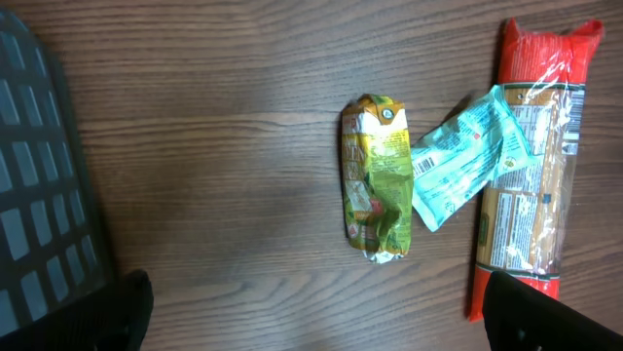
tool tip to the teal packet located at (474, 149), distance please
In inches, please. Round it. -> 10
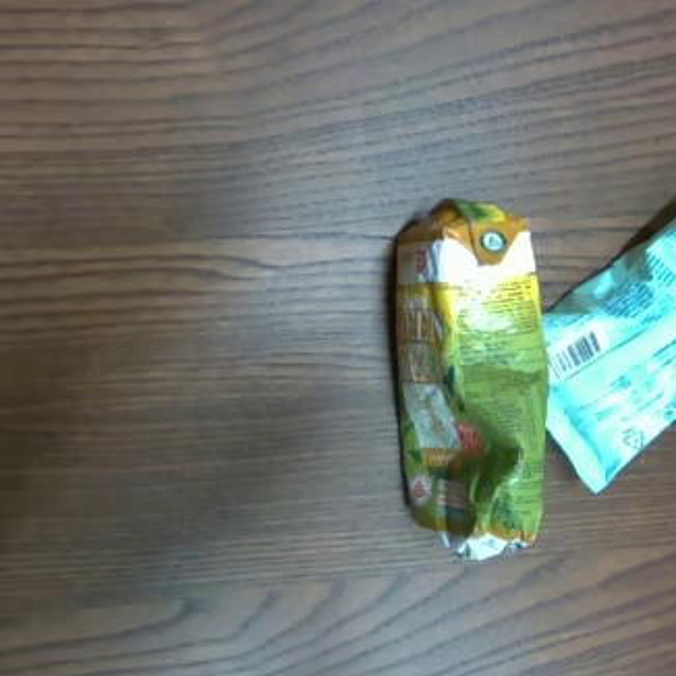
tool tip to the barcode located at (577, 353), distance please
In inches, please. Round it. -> 9
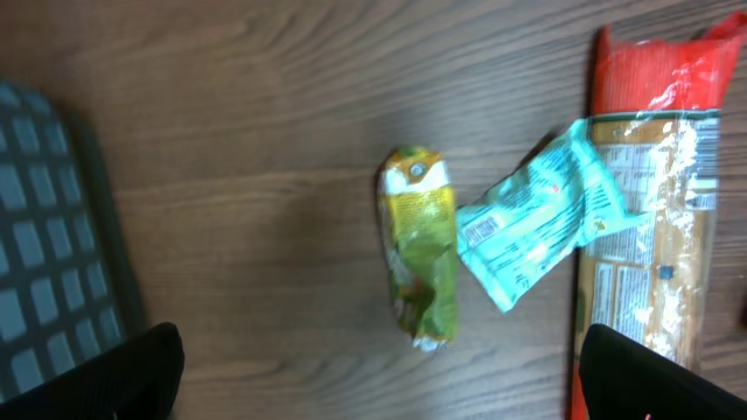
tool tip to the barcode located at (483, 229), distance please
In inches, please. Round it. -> 8
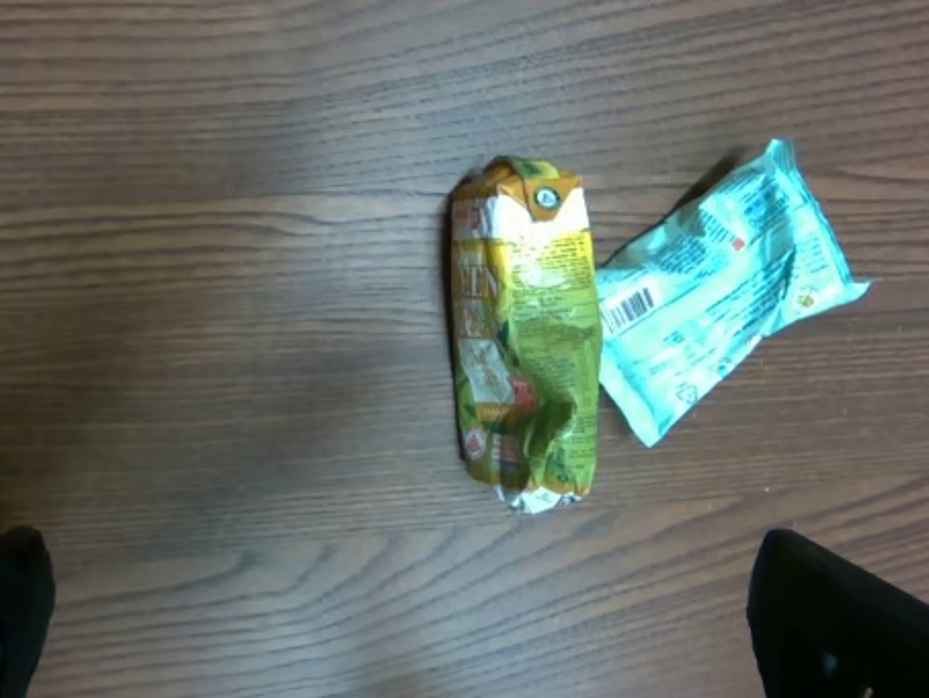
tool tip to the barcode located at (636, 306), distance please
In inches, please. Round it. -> 9
